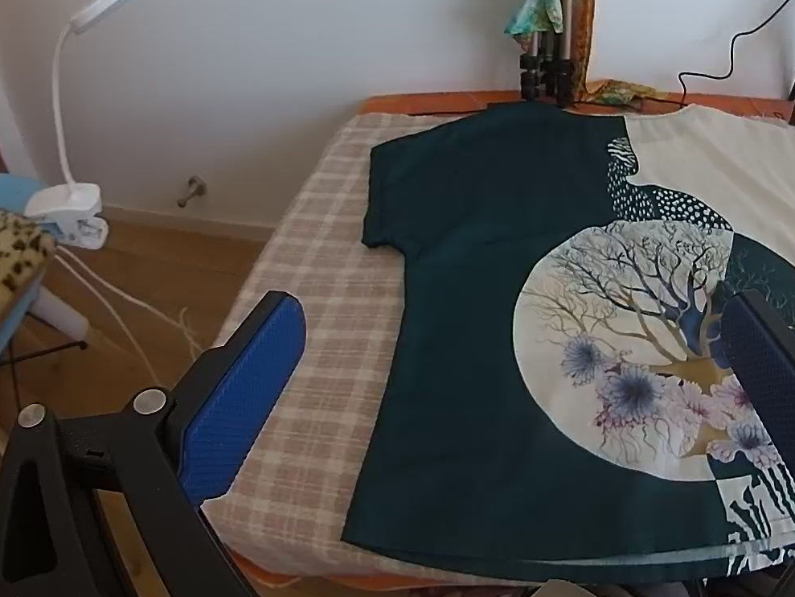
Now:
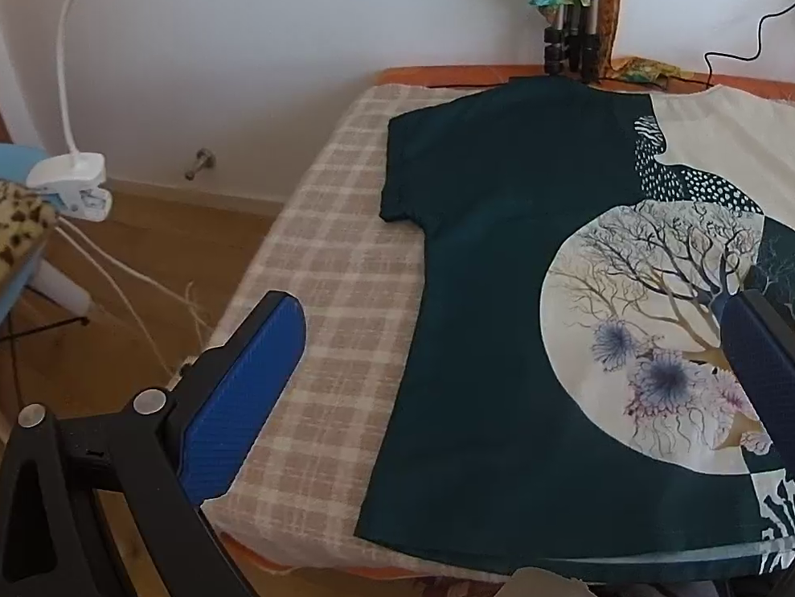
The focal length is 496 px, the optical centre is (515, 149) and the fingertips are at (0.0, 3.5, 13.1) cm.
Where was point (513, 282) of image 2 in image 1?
[488, 302]
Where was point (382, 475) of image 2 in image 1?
[366, 485]
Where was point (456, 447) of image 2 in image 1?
[434, 458]
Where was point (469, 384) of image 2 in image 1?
[446, 399]
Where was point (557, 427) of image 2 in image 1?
[529, 438]
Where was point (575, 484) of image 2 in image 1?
[546, 491]
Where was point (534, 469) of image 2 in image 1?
[508, 477]
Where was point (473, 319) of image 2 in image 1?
[450, 338]
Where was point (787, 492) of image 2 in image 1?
[753, 497]
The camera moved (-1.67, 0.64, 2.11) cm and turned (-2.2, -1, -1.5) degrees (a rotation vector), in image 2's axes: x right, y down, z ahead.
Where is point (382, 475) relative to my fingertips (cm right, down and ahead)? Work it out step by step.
Match in image 1: (366, 485)
Lens distortion: too large to triangulate
Depth by eye ≈ 24.2 cm
Right of the camera ≈ -8.0 cm
Down from the camera ≈ 19.5 cm
Offset = (right, down, depth) − fingertips = (-8.0, 19.5, 24.2) − (0.0, 3.5, 13.1) = (-8.0, 16.0, 11.1) cm
Between the fingers? no
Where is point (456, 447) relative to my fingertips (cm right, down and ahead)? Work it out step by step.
Match in image 1: (434, 458)
Lens distortion: too large to triangulate
Depth by eye ≈ 26.1 cm
Right of the camera ≈ -3.6 cm
Down from the camera ≈ 18.1 cm
Offset = (right, down, depth) − fingertips = (-3.6, 18.1, 26.1) − (0.0, 3.5, 13.1) = (-3.6, 14.6, 13.0) cm
Between the fingers? no
